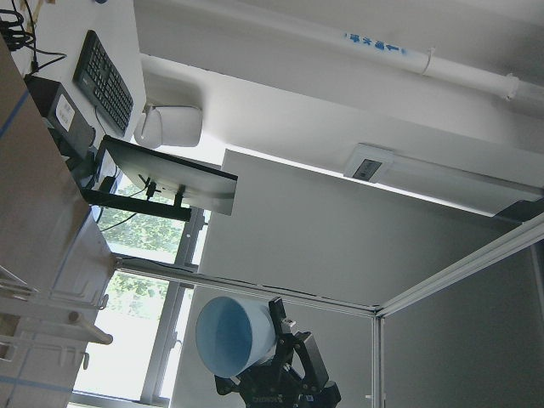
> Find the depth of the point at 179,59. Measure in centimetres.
211.8 centimetres
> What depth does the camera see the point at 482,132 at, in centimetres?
248.3 centimetres
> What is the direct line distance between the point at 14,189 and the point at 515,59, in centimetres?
282.1 centimetres
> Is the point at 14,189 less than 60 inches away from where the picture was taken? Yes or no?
yes
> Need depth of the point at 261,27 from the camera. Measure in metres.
2.247 metres
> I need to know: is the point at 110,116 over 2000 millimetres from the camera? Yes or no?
no
